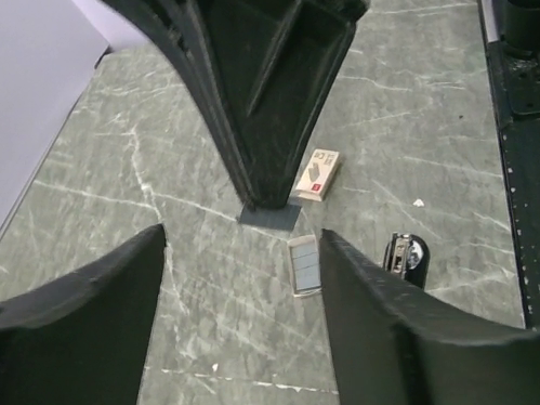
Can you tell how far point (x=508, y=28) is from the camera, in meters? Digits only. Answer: 0.419
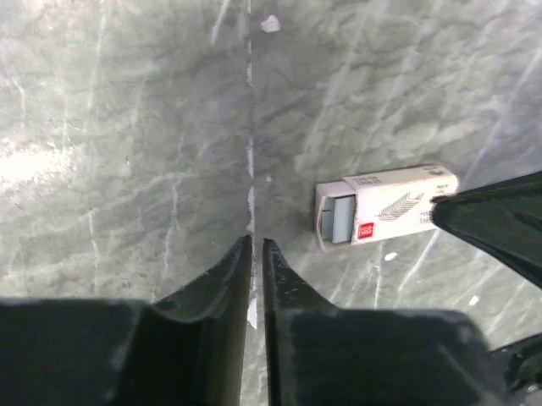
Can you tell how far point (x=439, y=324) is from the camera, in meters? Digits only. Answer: 0.033
